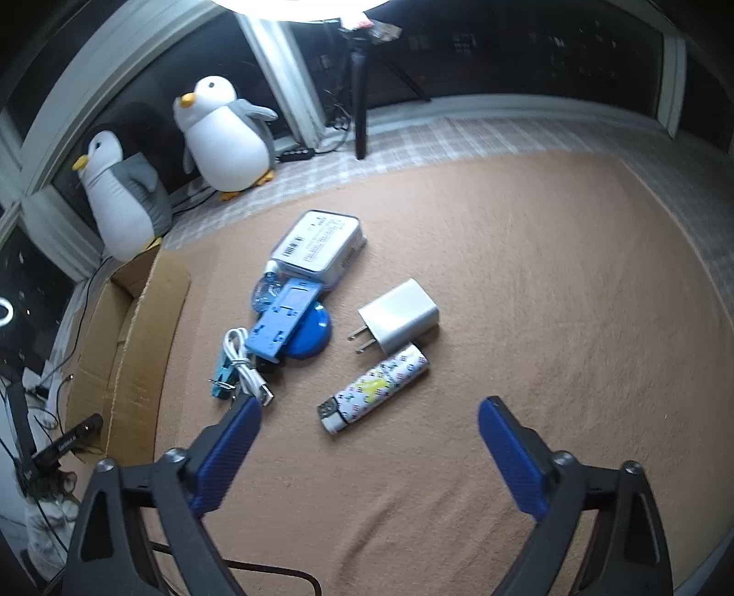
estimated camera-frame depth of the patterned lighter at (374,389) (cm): 18.3
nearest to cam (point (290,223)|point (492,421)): point (492,421)
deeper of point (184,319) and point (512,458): point (184,319)
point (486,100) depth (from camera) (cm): 36.7
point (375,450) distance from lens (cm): 17.3
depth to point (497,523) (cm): 12.9
